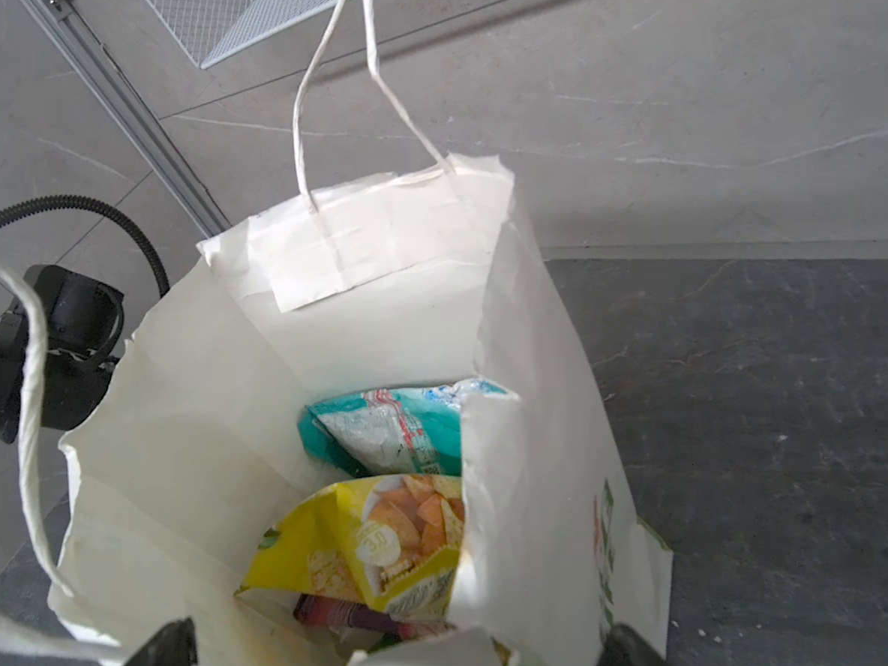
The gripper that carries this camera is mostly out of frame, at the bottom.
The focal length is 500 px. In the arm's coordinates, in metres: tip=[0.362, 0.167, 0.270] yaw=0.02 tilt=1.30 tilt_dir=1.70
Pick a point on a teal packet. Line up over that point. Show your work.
Teal packet: at (385, 429)
Spot straight below the gripper: (396, 649)
Error right in the image ≈ -0.057 m
Error up in the image ≈ 0.161 m
Image right, in the arm's axes = (cos(yaw), sin(yaw)) = (cos(0.02), sin(0.02)) = (1.000, 0.020)
Image up, in the arm's axes = (-sin(yaw), cos(yaw)) = (-0.020, 1.000)
Move = error right × image right + error up × image up = -0.057 × (1.000, 0.020) + 0.161 × (-0.020, 1.000) = (-0.060, 0.160) m
New position = tip + move = (0.362, 0.167) + (-0.060, 0.160) = (0.302, 0.327) m
Distance to move = √((-0.060)² + 0.160²) = 0.171 m
Already lined up (within 0.02 m)? 0.171 ≥ 0.02, so no
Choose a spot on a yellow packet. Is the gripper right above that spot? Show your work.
Yellow packet: at (370, 545)
Spot straight below the gripper: (396, 649)
Error right in the image ≈ -0.045 m
Error up in the image ≈ 0.068 m
Image right, in the arm's axes = (cos(yaw), sin(yaw)) = (cos(0.02), sin(0.02)) = (1.000, 0.020)
Image up, in the arm's axes = (-sin(yaw), cos(yaw)) = (-0.020, 1.000)
Move = error right × image right + error up × image up = -0.045 × (1.000, 0.020) + 0.068 × (-0.020, 1.000) = (-0.046, 0.067) m
New position = tip + move = (0.362, 0.167) + (-0.046, 0.067) = (0.316, 0.234) m
Distance to move = √((-0.046)² + 0.067²) = 0.081 m
Lined up (within 0.02 m)? 0.081 ≥ 0.02, so no
